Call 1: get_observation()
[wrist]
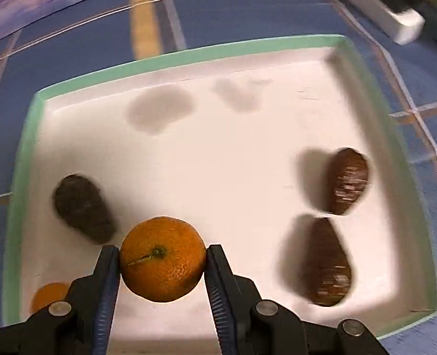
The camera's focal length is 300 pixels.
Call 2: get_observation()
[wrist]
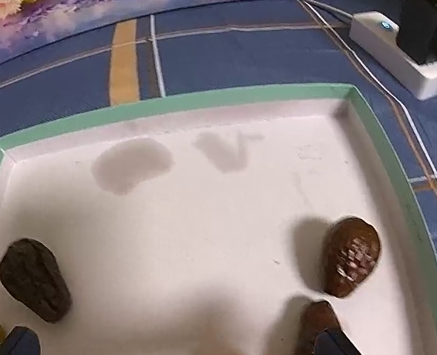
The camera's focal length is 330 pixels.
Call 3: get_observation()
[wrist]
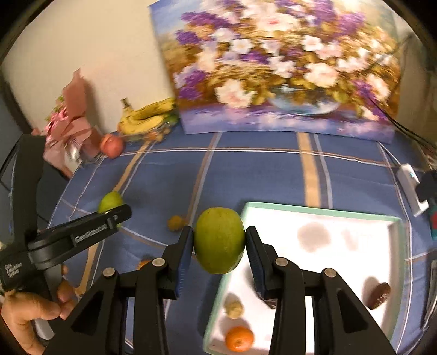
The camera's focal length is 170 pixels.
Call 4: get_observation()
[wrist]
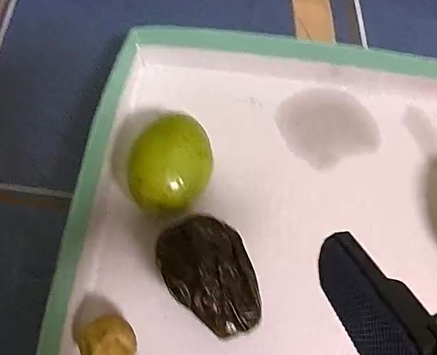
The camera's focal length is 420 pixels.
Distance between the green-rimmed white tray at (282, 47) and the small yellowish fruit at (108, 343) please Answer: ~16.9 cm
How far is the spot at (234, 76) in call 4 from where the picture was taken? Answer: ~23.4 cm
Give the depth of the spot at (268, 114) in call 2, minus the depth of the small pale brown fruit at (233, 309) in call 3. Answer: 7.9 cm
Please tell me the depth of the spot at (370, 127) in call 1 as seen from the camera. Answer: ~21.9 cm
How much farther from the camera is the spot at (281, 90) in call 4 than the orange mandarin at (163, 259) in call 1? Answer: 12.9 cm
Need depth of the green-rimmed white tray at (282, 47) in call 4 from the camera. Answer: ~21.7 cm
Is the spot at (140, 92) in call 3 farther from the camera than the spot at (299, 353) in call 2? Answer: Yes
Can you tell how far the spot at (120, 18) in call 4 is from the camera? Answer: ~24.6 cm
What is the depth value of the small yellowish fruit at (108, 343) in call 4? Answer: ~15.7 cm
